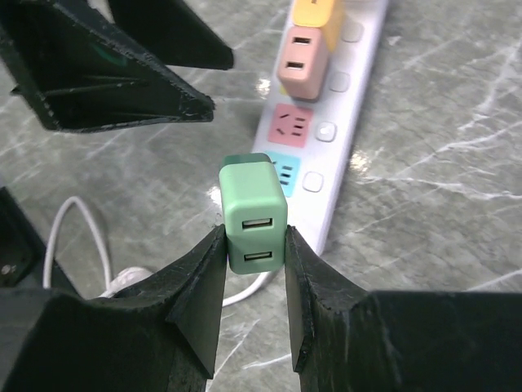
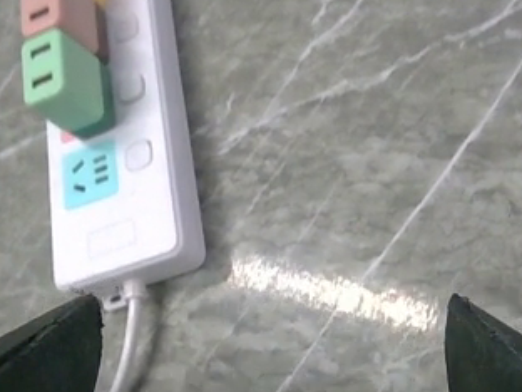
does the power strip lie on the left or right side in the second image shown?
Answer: left
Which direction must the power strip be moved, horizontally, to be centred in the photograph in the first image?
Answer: left
